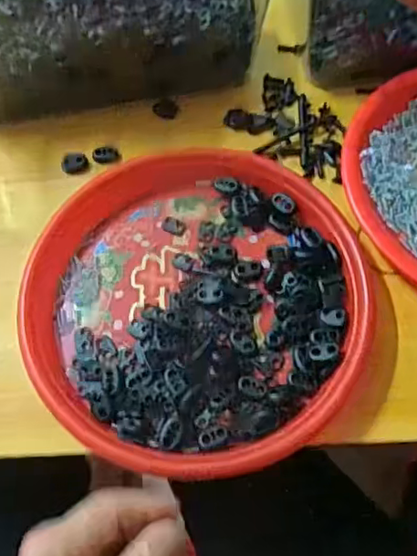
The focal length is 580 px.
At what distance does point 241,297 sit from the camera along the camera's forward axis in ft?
1.363

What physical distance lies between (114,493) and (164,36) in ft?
1.102

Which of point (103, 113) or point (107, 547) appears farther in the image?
point (103, 113)

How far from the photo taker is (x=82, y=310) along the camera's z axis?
421 millimetres

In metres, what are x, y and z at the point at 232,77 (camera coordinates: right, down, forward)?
(0.021, -0.181, 0.514)

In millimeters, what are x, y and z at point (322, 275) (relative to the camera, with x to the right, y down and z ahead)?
(81, -2, 414)

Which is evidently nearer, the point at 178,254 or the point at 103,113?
the point at 178,254

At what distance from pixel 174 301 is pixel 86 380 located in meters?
0.083

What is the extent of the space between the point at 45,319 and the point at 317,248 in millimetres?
203

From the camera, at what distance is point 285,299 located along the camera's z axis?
1.359ft

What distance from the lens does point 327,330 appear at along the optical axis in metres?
0.396

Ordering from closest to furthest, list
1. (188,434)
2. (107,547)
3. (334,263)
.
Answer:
(107,547)
(188,434)
(334,263)

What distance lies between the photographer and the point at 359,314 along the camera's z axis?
394 mm

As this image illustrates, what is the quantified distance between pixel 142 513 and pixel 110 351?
0.124 m

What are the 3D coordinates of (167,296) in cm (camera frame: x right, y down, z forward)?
(-3.0, 1.3, 42.5)

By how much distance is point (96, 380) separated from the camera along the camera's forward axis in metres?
0.394

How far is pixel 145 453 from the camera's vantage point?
1.190ft

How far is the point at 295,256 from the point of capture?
1.401ft

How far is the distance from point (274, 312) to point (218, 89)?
0.731 feet

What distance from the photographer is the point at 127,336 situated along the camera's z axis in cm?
41.1

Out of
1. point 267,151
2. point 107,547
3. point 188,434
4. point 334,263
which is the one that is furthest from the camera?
point 267,151

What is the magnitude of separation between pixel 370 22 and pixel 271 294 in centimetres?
24.4

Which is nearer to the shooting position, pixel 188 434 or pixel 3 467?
pixel 188 434
